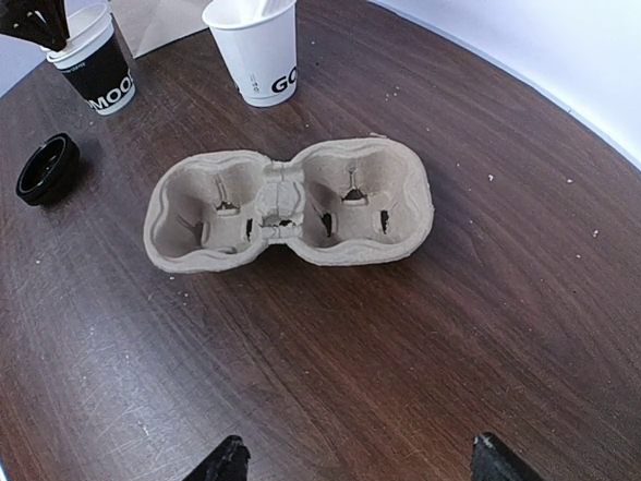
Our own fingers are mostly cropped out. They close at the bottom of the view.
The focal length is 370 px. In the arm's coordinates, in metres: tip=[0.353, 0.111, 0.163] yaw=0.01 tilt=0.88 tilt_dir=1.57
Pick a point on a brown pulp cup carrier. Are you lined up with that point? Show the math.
Brown pulp cup carrier: pixel (350, 202)
Spot straight below the gripper: (360, 442)
Offset right in the picture ≈ -0.004 m
Offset up in the picture ≈ 0.184 m
Picture right, in the arm's axes = (cos(yaw), sin(yaw)) = (cos(0.01), sin(0.01)) = (1.000, 0.010)
Picture up, in the arm's axes = (-sin(yaw), cos(yaw)) = (-0.010, 1.000)
Move = offset right × picture right + offset up × picture up = -0.004 × (1.000, 0.010) + 0.184 × (-0.010, 1.000) = (-0.006, 0.184) m
New position = tip + move = (0.353, 0.111) + (-0.006, 0.184) = (0.347, 0.295) m
Length of the move = √((-0.006)² + 0.184²) = 0.184 m
Lined up (within 0.02 m)? 0.184 ≥ 0.02, so no
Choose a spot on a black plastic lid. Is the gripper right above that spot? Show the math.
Black plastic lid: pixel (49, 173)
Spot straight below the gripper: (360, 442)
Offset right in the picture ≈ -0.317 m
Offset up in the picture ≈ 0.220 m
Picture right, in the arm's axes = (cos(yaw), sin(yaw)) = (cos(0.01), sin(0.01)) = (1.000, 0.010)
Picture up, in the arm's axes = (-sin(yaw), cos(yaw)) = (-0.010, 1.000)
Move = offset right × picture right + offset up × picture up = -0.317 × (1.000, 0.010) + 0.220 × (-0.010, 1.000) = (-0.319, 0.217) m
New position = tip + move = (0.353, 0.111) + (-0.319, 0.217) = (0.034, 0.328) m
Length of the move = √((-0.319)² + 0.217²) = 0.386 m
Lined up (within 0.02 m)? 0.386 ≥ 0.02, so no
